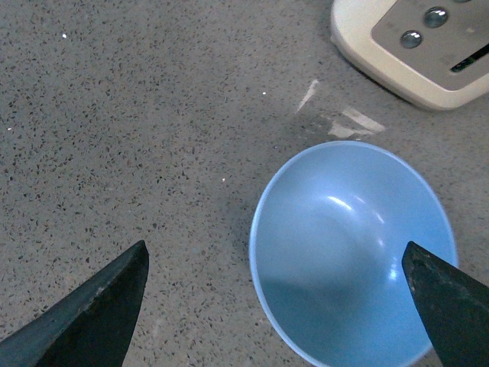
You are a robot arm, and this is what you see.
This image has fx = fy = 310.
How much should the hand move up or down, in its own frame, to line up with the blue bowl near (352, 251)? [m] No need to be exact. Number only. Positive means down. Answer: 0.09
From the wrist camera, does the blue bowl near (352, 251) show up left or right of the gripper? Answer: right
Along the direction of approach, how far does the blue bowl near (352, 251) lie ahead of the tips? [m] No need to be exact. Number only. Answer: 0.10
